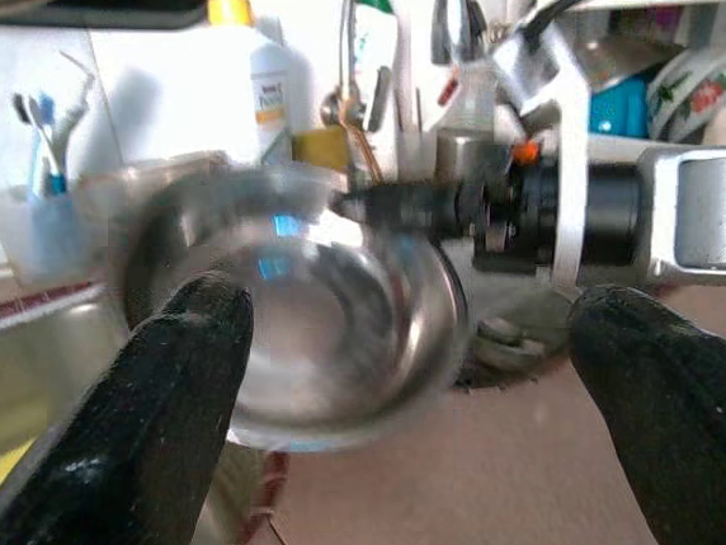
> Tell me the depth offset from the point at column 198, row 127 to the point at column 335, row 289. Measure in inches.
around -9.2 in
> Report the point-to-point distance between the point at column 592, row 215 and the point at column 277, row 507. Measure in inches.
around 7.4 in
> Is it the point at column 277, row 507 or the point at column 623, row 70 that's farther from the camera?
the point at column 623, row 70
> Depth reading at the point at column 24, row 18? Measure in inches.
around 16.5 in
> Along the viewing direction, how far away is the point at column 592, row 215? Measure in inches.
around 8.3 in
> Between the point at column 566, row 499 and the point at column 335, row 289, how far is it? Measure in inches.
around 5.8 in
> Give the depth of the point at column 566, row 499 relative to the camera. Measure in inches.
around 8.8 in
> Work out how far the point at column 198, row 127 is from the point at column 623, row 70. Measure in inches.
around 21.1 in
